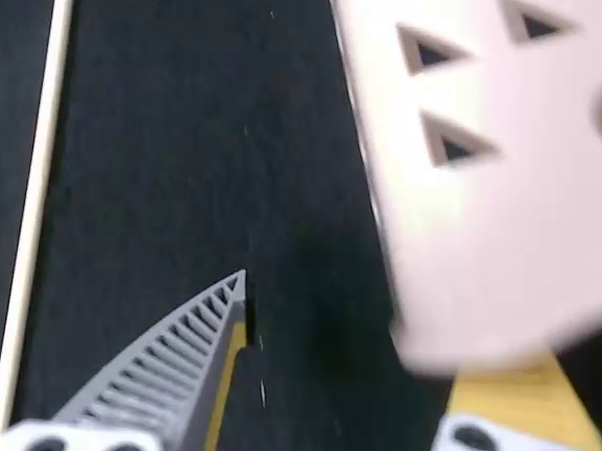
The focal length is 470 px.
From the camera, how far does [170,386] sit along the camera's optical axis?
0.086 m

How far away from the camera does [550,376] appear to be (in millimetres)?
92

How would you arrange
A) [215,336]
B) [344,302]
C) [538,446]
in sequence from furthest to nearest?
[344,302] → [215,336] → [538,446]

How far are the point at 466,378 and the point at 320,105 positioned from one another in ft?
0.316

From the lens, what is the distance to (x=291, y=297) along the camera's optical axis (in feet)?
0.478

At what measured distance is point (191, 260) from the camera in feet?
0.505

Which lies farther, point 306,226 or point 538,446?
point 306,226

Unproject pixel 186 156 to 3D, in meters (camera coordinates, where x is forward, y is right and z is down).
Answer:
(0.161, -0.039, -0.024)

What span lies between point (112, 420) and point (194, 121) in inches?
4.27

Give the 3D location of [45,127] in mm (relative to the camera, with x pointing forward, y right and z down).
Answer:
(168, -93, -36)

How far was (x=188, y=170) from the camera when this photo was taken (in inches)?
6.28

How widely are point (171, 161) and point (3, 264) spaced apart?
7.1 centimetres

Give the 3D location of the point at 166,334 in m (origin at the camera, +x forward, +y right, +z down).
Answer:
(0.099, -0.028, 0.023)

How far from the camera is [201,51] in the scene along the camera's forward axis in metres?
0.167

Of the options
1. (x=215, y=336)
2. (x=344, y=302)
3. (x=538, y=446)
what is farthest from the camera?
(x=344, y=302)

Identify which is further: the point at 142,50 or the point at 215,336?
the point at 142,50

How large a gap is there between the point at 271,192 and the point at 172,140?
0.041 m

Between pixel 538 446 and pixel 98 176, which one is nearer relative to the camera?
pixel 538 446

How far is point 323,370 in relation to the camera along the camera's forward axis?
0.463ft

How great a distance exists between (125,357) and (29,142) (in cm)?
11.9

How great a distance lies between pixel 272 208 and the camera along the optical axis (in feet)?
0.498

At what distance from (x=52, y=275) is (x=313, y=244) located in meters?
0.092

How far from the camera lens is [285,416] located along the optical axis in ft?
0.463
